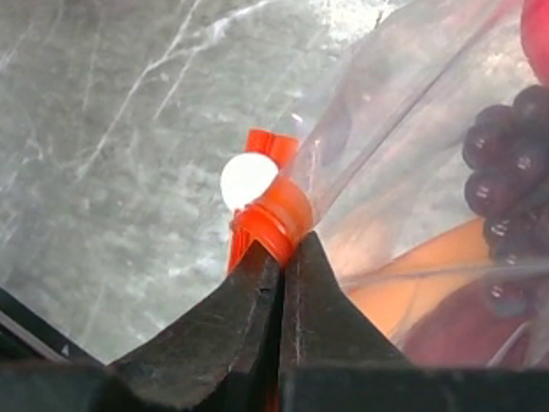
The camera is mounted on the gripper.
point [294, 257] range from camera = 126 millimeters
camera depth of point [69, 138] = 543 millimeters
point [111, 154] or point [322, 94] nearer camera = point [322, 94]
Distance (point [287, 257], point [29, 44]) = 505 millimeters
closest between point [29, 44] and point [307, 268] = point [307, 268]
